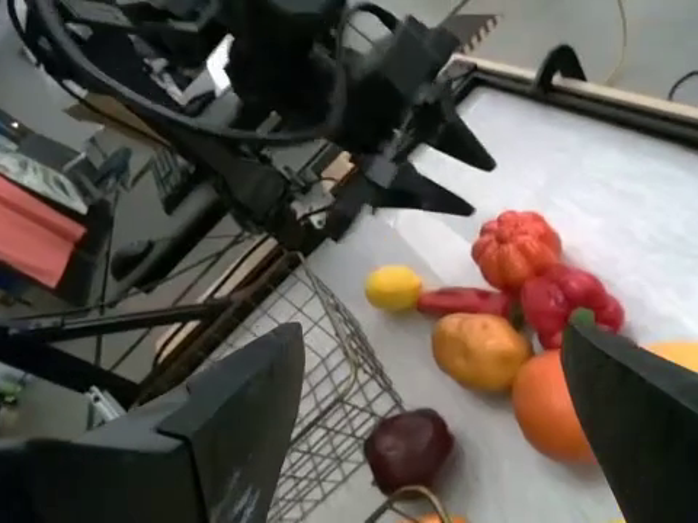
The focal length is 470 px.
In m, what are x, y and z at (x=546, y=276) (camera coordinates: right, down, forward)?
(0.163, 0.013, 0.377)

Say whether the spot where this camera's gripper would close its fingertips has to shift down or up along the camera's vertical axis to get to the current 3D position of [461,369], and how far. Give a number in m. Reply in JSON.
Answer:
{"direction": "down", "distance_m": 0.073}

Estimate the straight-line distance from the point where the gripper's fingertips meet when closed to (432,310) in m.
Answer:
0.391

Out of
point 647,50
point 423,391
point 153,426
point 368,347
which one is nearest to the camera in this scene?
point 153,426

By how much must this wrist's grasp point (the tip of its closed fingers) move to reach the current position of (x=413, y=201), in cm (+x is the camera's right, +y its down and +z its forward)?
(3.1, -6.6, 25.7)

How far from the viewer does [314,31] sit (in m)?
0.302

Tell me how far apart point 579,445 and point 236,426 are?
0.980 feet

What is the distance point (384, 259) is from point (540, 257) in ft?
0.842

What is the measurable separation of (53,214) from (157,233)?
13.150ft

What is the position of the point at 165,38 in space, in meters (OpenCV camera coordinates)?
(-0.131, -0.160, 0.349)

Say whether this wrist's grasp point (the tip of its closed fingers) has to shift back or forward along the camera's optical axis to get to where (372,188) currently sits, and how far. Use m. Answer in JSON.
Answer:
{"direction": "forward", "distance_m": 0.216}

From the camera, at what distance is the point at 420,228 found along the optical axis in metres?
0.613

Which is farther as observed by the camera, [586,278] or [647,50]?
[647,50]

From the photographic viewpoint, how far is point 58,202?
181.98 inches

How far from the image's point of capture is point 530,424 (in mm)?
320

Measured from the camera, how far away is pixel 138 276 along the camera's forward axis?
3.406 feet

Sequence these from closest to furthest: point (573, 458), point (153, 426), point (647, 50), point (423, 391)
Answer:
point (153, 426), point (573, 458), point (423, 391), point (647, 50)

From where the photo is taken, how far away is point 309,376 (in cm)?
59.0

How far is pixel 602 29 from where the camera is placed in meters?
2.055

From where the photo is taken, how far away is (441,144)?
39.4cm

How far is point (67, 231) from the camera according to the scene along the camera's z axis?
449.2 cm

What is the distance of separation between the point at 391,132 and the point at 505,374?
0.696 ft

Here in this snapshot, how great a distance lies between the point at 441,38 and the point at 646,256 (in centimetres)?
25.5

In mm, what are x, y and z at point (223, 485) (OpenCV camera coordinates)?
(-18, 33, 69)

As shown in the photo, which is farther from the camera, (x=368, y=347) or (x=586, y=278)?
(x=368, y=347)

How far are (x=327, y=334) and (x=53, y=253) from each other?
14.814 ft

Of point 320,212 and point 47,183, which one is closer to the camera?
point 320,212
